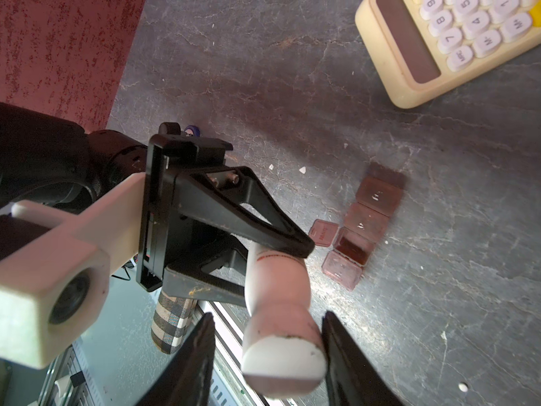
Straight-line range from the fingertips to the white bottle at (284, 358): 17 mm.
